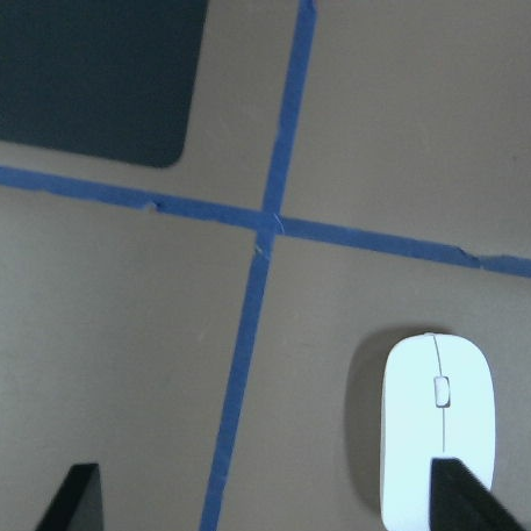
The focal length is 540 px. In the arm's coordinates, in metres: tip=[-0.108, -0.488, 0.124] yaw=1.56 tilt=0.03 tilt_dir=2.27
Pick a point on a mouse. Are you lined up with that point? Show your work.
Mouse: at (437, 436)
Going straight down, the gripper lands at: (239, 372)
Offset right in the picture ≈ 0.095 m
Offset up in the picture ≈ -0.027 m
Picture right, in the arm's axes = (cos(yaw), sin(yaw)) = (cos(1.56), sin(1.56)) = (0.011, 1.000)
Picture up, in the arm's axes = (-sin(yaw), cos(yaw)) = (-1.000, 0.011)
Move = offset right · picture right + offset up · picture up = 0.095 · (0.011, 1.000) + (-0.027) · (-1.000, 0.011) = (0.028, 0.095) m
New position = tip + move = (-0.108, -0.488) + (0.028, 0.095) = (-0.080, -0.393) m
Distance to move = √(0.028² + 0.095²) = 0.099 m
Lined up (within 0.02 m)? 0.099 ≥ 0.02, so no
